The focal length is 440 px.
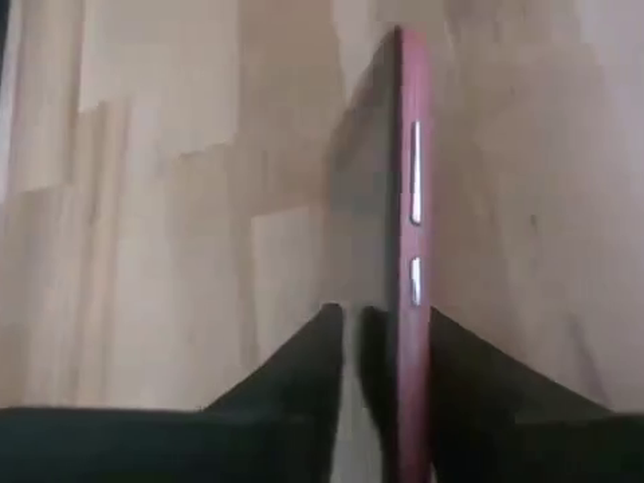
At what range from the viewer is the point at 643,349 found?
0.386 ft

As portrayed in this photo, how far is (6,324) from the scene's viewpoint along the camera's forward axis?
18.7 cm

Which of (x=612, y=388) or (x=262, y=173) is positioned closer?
(x=612, y=388)

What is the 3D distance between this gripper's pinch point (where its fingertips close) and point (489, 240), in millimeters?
53

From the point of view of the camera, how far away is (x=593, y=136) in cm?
13.6

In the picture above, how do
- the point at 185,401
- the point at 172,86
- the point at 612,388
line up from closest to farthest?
the point at 612,388, the point at 185,401, the point at 172,86

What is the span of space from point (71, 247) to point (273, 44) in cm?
12.1

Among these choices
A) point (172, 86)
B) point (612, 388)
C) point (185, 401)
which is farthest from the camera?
point (172, 86)

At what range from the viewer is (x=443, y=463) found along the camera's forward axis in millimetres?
80

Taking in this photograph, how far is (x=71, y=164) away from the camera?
200 millimetres

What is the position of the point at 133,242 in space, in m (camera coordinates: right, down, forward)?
(-0.077, 0.000, 0.178)

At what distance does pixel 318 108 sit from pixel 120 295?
107 millimetres

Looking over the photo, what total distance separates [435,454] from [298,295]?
3.04 inches

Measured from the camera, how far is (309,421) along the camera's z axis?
55 millimetres

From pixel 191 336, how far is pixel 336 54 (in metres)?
0.122

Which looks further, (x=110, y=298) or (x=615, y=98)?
(x=110, y=298)

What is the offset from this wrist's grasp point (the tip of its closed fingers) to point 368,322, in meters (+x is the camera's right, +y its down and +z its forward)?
(0.001, 0.005, 0.022)

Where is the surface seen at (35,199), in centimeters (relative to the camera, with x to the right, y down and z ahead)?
(-13.1, -1.9, 20.1)

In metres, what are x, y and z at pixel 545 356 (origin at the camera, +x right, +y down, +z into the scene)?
(0.065, 0.033, 0.124)

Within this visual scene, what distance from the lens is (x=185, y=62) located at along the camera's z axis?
0.639ft

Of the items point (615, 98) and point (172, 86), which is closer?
point (615, 98)

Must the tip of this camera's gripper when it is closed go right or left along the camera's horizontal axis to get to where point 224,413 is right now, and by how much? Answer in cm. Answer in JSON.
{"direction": "left", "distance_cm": 2.1}

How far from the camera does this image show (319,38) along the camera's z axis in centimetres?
17.7

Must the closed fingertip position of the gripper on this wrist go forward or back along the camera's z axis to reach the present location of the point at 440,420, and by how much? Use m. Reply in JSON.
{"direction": "back", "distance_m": 0.028}

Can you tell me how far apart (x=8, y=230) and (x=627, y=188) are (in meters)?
0.246

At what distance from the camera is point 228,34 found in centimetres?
19.2

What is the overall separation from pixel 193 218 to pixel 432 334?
11.6 centimetres
